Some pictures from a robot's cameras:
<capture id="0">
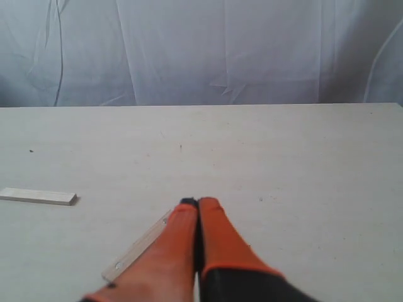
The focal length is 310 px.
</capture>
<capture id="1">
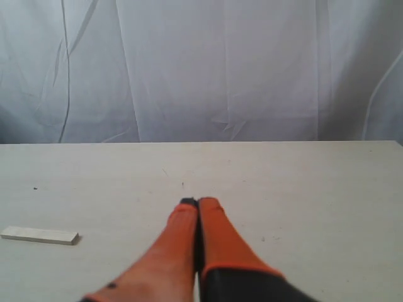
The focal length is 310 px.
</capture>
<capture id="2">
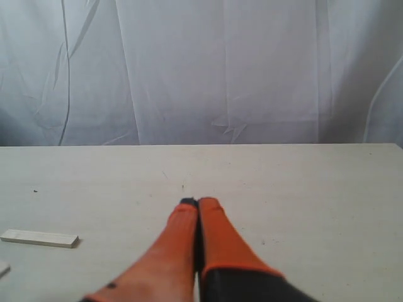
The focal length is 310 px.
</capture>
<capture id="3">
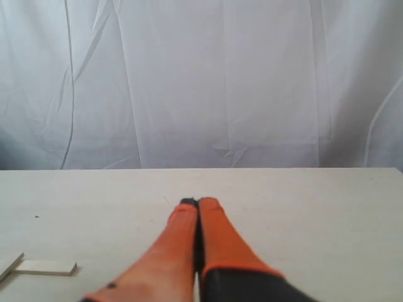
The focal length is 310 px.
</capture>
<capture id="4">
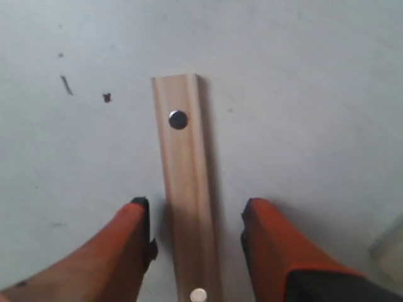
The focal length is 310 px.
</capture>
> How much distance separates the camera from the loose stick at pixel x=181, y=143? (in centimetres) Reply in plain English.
Around 11.5 cm.
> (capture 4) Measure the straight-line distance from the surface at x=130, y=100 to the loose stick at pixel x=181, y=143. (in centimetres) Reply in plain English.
That's roughly 2.8 cm.
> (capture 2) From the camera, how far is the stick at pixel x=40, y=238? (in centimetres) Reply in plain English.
Roughly 44.5 cm.
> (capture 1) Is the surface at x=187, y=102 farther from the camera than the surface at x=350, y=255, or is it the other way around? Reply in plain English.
The surface at x=187, y=102, I'd say.
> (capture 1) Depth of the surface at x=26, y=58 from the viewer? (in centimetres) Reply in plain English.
85.2 cm, roughly.
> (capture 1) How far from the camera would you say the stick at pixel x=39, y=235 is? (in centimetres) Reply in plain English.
It's roughly 44.6 cm from the lens.
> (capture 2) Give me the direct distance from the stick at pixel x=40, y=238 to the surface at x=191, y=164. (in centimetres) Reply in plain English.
They're about 31.1 cm apart.
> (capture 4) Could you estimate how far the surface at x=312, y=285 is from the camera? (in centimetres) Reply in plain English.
Estimated at 6.5 cm.
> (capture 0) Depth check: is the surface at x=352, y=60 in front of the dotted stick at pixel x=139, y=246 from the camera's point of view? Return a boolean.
False
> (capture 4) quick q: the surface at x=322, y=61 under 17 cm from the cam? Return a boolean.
True
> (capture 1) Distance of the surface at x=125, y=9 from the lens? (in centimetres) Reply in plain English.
About 75.2 cm.
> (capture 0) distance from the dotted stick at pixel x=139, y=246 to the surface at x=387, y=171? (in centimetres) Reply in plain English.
Roughly 37.3 cm in a straight line.
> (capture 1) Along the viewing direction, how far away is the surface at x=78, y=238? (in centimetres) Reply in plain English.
The camera is 44.7 cm from the surface at x=78, y=238.
